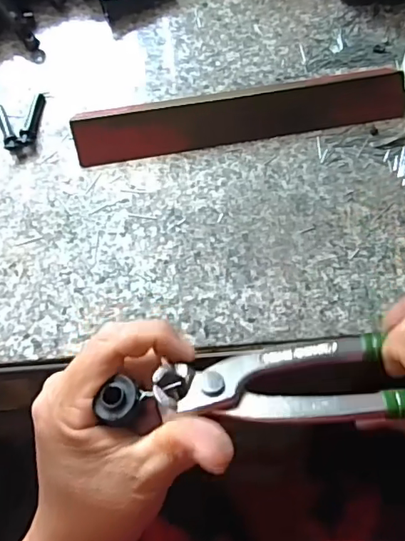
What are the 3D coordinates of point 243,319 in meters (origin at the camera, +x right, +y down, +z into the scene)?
(0.029, 0.032, 0.353)

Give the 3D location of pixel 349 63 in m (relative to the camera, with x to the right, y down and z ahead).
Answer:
(0.128, -0.180, 0.419)

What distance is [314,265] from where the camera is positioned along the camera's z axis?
36.2cm

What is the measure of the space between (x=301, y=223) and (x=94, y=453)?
21.7 cm

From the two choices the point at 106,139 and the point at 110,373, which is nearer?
the point at 110,373

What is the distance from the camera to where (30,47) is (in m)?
0.435

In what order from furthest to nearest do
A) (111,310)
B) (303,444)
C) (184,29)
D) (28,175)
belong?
(303,444), (184,29), (28,175), (111,310)

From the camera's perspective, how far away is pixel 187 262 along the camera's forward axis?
1.211 ft

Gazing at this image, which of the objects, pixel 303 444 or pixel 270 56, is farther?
pixel 303 444

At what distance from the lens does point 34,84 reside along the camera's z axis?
0.431m

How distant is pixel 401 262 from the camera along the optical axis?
1.178 feet

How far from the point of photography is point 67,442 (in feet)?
0.750

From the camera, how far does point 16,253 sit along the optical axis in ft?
1.246

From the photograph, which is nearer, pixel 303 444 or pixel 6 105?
pixel 6 105

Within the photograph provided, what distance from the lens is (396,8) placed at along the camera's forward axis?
44.1 cm

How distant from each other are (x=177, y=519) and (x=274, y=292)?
0.795ft

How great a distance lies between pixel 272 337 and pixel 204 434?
0.511 ft

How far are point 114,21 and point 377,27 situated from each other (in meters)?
0.236

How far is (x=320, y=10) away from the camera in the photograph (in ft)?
1.447

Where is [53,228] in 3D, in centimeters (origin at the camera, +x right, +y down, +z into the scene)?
(-10.8, -3.3, 38.4)

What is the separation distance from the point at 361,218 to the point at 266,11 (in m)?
0.219

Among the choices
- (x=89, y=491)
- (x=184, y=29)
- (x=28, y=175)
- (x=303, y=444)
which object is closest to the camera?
(x=89, y=491)

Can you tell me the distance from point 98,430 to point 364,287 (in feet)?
0.684
